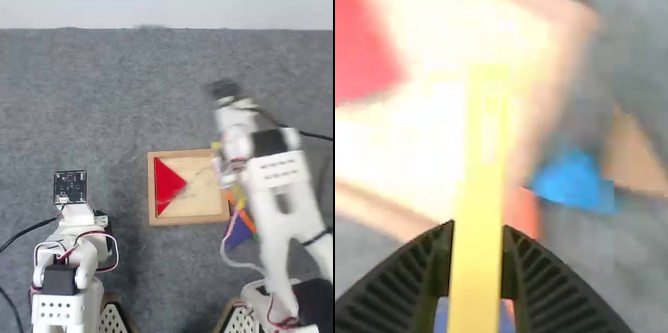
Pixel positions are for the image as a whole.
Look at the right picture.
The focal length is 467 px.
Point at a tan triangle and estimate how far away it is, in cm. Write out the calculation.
Pixel: (633, 159)
Edges: (603, 176), (653, 147)
Size in pixels = √((653 − 603)² + (176 − 147)²) = 58 px
True size ≈ 2.6 cm
Distance from the camera = focal length × true size / size in pixels = 467 × 2.6 / 58 = 20.9 cm
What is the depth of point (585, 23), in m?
0.200
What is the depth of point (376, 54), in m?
0.191
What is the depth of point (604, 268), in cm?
22.0
